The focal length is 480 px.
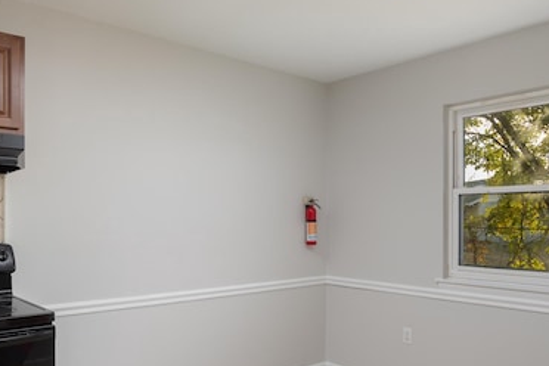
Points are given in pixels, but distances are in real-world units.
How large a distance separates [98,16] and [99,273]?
4.89ft

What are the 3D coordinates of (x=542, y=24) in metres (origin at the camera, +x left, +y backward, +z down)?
(-1.57, -3.18, -0.93)

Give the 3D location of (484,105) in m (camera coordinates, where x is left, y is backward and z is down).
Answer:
(-1.38, -3.49, -0.50)

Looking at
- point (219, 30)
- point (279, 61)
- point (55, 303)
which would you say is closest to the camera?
point (55, 303)

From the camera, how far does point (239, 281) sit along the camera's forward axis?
11.5 ft

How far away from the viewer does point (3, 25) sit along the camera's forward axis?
8.00 feet

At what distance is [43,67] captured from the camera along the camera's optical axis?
2560mm

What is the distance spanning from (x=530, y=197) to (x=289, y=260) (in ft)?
5.54

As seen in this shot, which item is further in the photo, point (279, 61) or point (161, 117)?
point (279, 61)

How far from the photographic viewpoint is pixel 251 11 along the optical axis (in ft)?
9.22

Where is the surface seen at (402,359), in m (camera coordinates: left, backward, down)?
(-0.94, -3.65, 1.33)

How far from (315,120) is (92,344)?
256 cm

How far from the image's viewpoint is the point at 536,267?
322 cm

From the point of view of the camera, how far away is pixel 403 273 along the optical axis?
3.71 meters

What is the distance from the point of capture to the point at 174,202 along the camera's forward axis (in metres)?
3.14

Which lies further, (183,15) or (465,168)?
(465,168)

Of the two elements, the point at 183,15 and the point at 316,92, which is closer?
the point at 183,15

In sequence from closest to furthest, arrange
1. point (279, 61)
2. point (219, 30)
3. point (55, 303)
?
point (55, 303) → point (219, 30) → point (279, 61)

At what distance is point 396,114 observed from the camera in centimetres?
384

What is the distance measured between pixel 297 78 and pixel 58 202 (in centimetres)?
226

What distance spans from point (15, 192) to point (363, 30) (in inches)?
89.5

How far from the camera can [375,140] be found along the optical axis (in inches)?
155

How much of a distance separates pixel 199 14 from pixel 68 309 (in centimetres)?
184
